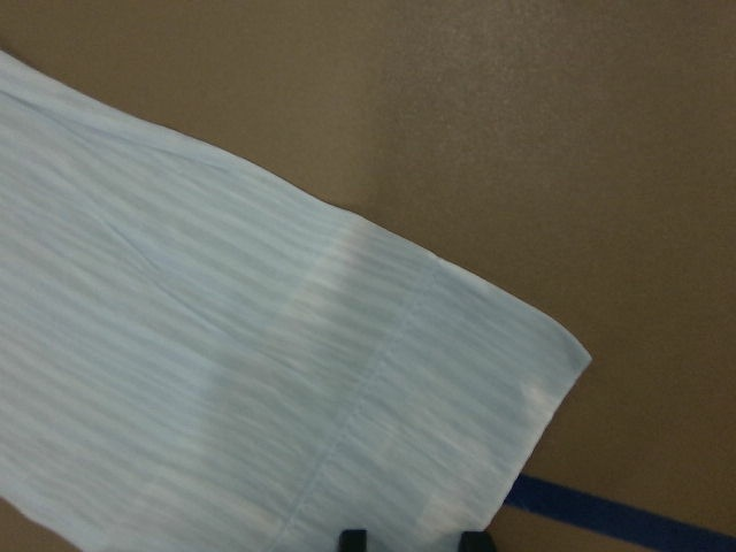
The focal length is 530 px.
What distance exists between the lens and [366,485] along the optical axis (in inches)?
6.04

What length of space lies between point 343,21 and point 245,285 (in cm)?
8.5

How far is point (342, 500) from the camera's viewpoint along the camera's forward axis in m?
0.154

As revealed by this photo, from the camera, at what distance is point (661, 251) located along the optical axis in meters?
0.154

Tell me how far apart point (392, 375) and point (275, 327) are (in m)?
0.038

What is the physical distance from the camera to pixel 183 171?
160 mm

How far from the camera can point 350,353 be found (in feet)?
0.517

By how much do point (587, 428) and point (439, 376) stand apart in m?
0.044

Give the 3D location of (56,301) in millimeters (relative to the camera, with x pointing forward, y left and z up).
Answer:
(160, 94, -8)

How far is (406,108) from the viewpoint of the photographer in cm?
15.9

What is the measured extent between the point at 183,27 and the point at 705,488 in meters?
0.205

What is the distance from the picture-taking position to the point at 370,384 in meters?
0.156

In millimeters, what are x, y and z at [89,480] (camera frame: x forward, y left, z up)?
(159, 84, -62)

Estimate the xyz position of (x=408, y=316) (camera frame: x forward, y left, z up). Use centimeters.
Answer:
(15.7, -1.2, -1.3)

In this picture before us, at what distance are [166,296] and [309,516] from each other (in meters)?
0.078

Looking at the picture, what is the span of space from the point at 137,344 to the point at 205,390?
0.081 feet

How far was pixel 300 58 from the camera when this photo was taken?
6.31 inches

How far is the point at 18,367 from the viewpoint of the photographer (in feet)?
0.525
